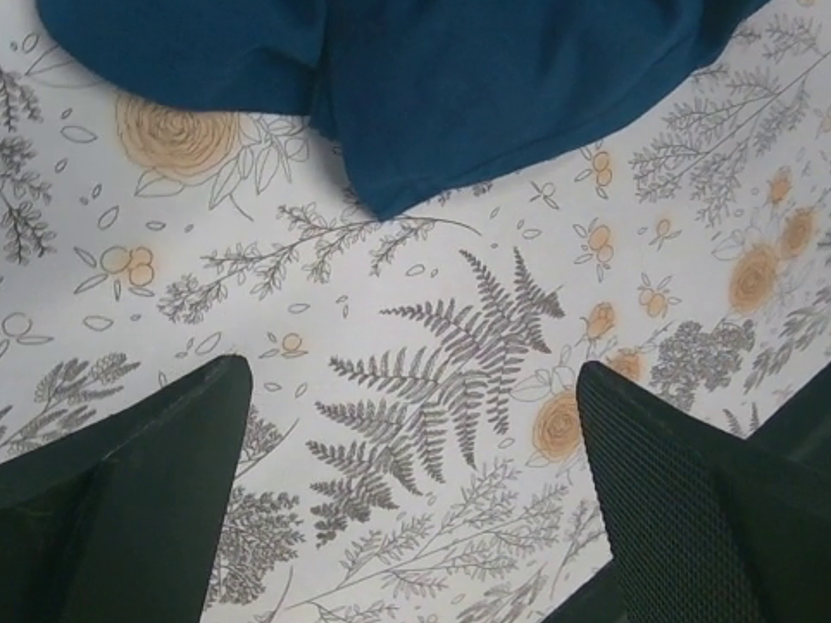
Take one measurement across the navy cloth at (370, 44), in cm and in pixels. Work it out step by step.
True span ≈ 22.4 cm
Opposite edges: (61, 44), (724, 44)
Span in pixels = 724 - 61 = 663 px
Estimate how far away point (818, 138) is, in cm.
38.2
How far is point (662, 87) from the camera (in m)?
0.247
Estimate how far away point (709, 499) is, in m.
0.081
